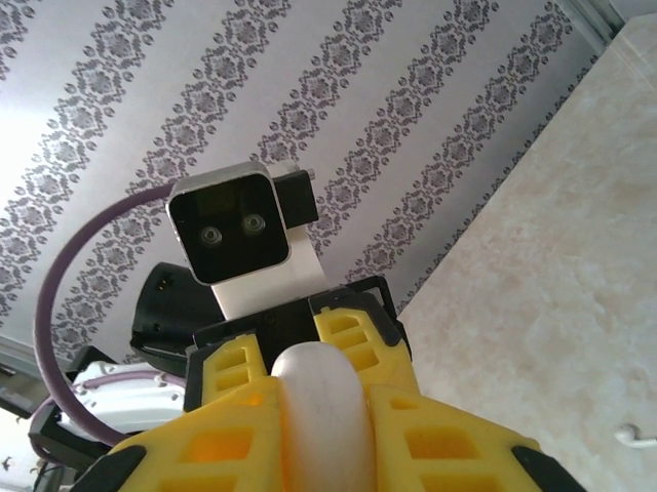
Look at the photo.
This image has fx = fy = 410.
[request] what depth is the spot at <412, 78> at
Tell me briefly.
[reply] Looks like 666mm.
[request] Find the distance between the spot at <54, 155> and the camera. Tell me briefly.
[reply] Estimated at 603mm.
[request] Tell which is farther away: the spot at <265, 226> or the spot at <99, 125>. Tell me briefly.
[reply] Looks like the spot at <99, 125>.
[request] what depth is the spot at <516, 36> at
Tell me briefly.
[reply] 673mm or so.
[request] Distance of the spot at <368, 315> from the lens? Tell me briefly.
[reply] 148mm or so.
